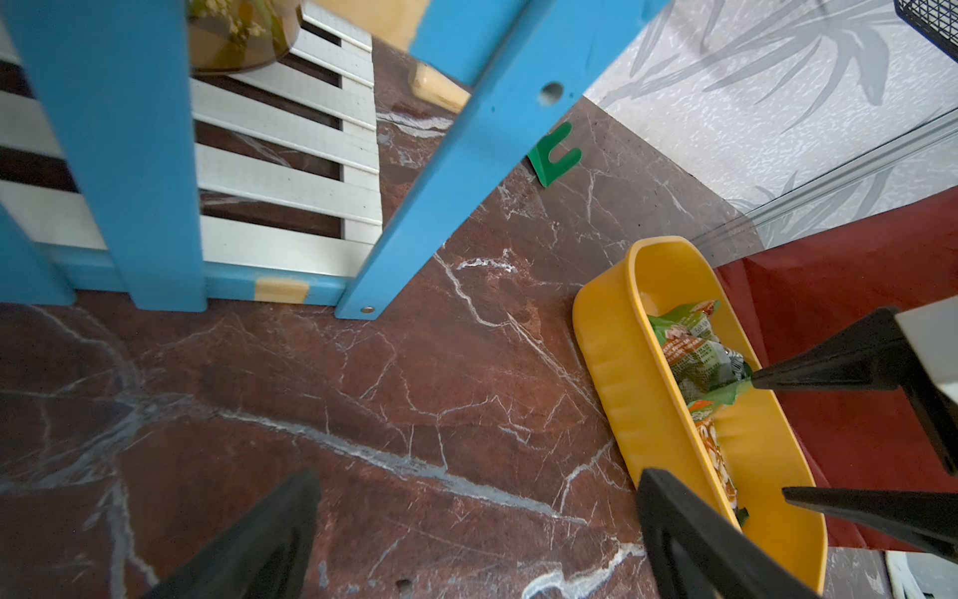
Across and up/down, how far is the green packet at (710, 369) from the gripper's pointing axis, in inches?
right: 7.1 inches, down: 3.0 inches

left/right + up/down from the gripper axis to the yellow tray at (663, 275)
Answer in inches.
right: 7.1 inches, down: 1.6 inches

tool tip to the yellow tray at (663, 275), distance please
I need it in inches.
11.8 inches

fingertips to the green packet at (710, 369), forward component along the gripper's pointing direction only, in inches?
5.7 inches

